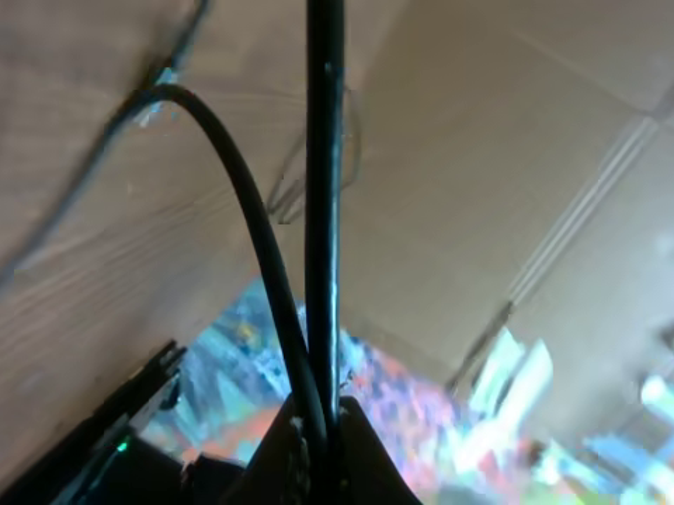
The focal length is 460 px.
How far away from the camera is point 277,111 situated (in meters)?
0.398

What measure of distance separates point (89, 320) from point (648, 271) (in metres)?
0.869

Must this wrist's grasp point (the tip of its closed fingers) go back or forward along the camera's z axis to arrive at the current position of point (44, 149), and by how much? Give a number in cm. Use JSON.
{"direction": "forward", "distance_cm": 6.5}

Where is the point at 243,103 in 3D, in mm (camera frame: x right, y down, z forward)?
(-64, -103, 313)

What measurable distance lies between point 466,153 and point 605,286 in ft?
1.137

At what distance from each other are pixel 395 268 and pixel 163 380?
1.694ft

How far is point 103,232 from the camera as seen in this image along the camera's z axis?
0.231 meters

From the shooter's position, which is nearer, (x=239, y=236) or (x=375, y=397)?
(x=239, y=236)

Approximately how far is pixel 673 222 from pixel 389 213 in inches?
18.71

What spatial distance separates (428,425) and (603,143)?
63.2 centimetres

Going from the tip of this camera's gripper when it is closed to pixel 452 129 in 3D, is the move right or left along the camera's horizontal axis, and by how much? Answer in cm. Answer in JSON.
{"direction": "right", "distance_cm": 20.1}

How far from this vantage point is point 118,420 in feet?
1.238

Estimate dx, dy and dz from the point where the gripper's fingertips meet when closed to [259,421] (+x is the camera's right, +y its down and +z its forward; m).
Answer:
(-0.176, 0.353, 0.942)

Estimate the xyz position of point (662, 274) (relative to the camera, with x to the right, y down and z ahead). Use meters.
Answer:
(0.565, 0.038, 0.795)

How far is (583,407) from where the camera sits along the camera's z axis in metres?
0.888

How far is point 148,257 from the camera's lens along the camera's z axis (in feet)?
1.008

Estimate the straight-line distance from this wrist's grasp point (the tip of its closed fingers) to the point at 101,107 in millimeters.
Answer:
152

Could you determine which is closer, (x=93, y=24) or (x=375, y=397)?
(x=93, y=24)

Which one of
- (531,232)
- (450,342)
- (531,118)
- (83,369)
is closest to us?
(83,369)

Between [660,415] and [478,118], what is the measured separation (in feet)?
2.168

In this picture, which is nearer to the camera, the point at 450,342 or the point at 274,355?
the point at 450,342

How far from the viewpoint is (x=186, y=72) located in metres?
0.222

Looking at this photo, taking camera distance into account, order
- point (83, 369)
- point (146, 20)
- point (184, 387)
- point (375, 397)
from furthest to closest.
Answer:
point (184, 387) → point (375, 397) → point (83, 369) → point (146, 20)

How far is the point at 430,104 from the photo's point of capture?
0.783 m

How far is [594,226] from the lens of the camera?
2.599 ft

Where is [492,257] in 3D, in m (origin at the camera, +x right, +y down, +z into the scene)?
(0.283, 0.009, 0.836)

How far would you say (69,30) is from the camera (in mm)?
142
